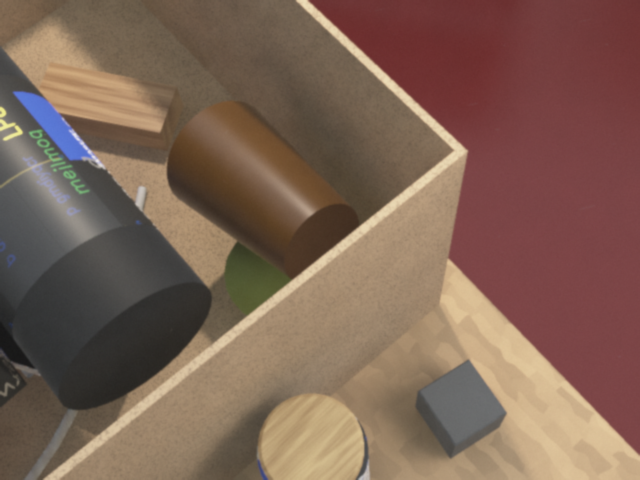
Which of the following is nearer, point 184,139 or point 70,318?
point 70,318

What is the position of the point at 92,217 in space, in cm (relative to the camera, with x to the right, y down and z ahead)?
(-10.6, -1.1, 44.2)

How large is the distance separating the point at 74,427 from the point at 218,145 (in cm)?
22.0

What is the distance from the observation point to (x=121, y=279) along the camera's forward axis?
425 millimetres

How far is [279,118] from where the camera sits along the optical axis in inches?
26.42

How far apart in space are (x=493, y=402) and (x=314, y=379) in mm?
113

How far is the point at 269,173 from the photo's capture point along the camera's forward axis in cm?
55.5

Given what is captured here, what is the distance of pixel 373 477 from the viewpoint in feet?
2.023

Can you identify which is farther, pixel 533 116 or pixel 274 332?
pixel 533 116

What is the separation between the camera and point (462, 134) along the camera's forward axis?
5.131ft

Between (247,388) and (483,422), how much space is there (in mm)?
168

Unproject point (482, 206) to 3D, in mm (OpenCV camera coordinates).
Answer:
(260, -54, 1509)

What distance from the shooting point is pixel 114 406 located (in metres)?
0.642

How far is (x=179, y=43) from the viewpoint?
0.760 meters

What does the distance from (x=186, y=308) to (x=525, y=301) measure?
105.3 centimetres

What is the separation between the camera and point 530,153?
1.543m

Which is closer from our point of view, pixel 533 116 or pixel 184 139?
pixel 184 139

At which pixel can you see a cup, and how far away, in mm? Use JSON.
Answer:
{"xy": [257, 187], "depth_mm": 553}
